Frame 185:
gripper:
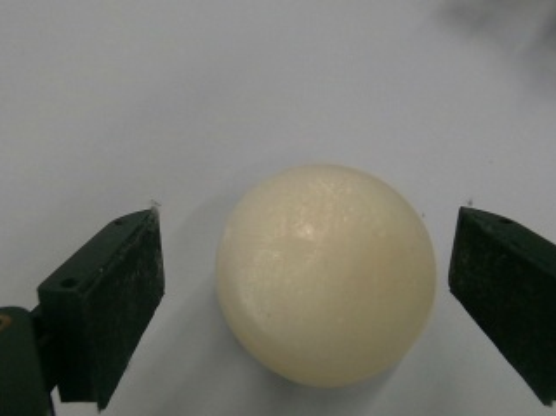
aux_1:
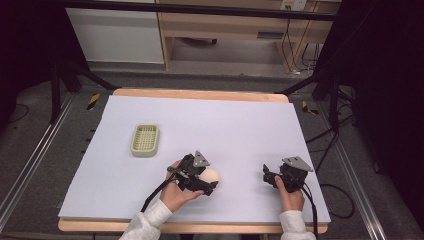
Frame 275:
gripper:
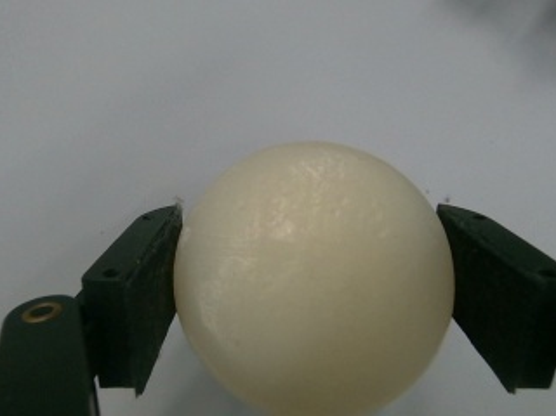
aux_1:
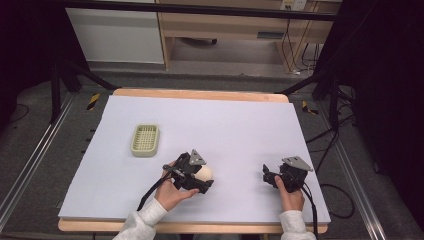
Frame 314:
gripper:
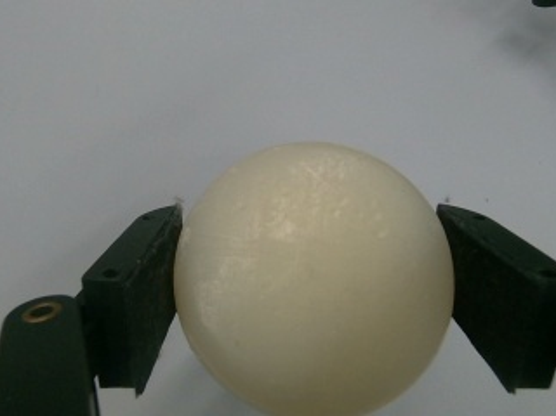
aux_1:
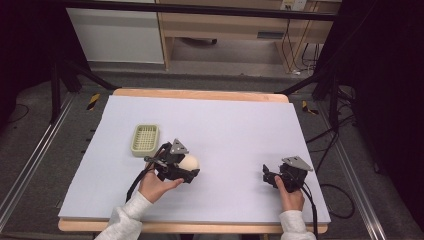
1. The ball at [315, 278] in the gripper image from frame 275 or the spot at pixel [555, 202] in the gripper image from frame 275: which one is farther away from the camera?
My answer is the spot at pixel [555, 202] in the gripper image from frame 275.
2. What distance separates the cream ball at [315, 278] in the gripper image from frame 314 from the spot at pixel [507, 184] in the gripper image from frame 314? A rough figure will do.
My estimate is 17cm.
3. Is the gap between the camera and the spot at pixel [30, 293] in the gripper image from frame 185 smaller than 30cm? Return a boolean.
True
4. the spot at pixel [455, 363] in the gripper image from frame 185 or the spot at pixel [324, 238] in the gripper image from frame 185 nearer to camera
The spot at pixel [324, 238] in the gripper image from frame 185 is closer.
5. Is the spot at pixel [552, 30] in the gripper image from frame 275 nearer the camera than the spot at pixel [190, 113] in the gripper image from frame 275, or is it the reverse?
The spot at pixel [190, 113] in the gripper image from frame 275 is in front.
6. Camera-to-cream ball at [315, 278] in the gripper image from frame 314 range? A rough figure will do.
Roughly 8cm.
